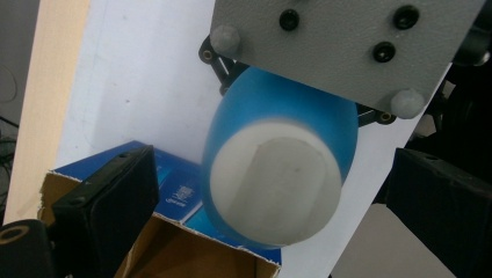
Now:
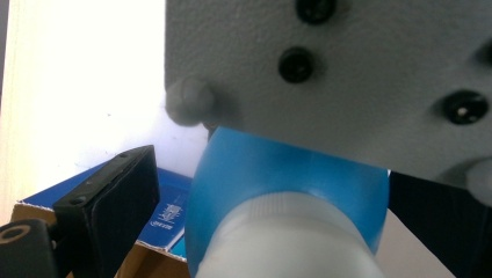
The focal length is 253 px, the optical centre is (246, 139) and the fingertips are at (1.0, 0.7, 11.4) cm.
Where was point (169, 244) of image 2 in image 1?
[184, 219]
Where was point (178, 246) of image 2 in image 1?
[191, 220]
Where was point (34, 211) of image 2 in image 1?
[63, 181]
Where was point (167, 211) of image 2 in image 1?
[180, 191]
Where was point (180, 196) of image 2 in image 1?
[191, 179]
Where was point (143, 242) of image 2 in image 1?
[160, 214]
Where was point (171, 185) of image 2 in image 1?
[182, 170]
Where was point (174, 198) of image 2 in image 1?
[186, 181]
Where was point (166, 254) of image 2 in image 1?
[181, 226]
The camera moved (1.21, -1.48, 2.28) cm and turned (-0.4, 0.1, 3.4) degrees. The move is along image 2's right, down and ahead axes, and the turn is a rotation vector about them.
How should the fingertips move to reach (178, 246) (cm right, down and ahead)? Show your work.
Match in image 1: (191, 220)
Lens distortion: small
Without the rotation = (191, 220) rotated by (0.4, -0.1, -3.4) degrees = (196, 221)
Shift in y = 221 - 246 = -25 px
Pixels from centre = 221 - 139 = 82 px
Depth = (focal length * move down - pixels from centre * move ahead) / shift = (253 * (-1.48) - 82 * 2.28) / (-25) = (-374.44 - 186.96) / (-25) = -561.4 / (-25) = 22.5 cm
Right of the camera = (x - centre x) * depth / focal length = (178 - 246) * 22.5 / 253 = -6.0 cm
Down from the camera = (y - centre y) * depth / focal length = (246 - 139) * 22.5 / 253 = 9.5 cm
From the fingertips = (right, down, depth) - fingertips = (-6.0, 9.5, 22.5) - (1.0, 0.7, 11.4) = (-7.0, 8.8, 11.1) cm
Would the fingertips close on that exact spot? no
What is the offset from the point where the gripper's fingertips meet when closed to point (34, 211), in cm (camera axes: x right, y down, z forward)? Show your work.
Match in image 1: (63, 181)
Lens distortion: small
Without the rotation = (63, 181) rotated by (0.4, -0.1, -3.4) degrees = (65, 190)
Shift in x = 65 - 34 = 31 px
Pixels from centre = 65 - 246 = -181 px
Depth = (focal length * move right - pixels from centre * move ahead) / shift = (253 * 1.21 - (-181) * 2.28) / 31 = (306.13 - (-412.68)) / 31 = 718.81 / 31 = 23.2 cm
Right of the camera ≈ -19.7 cm
Down from the camera ≈ 6.7 cm
From the fingertips = (right, down, depth) - fingertips = (-19.7, 6.7, 23.2) - (1.0, 0.7, 11.4) = (-20.7, 6.0, 11.8) cm
Would the fingertips close on that exact spot? no
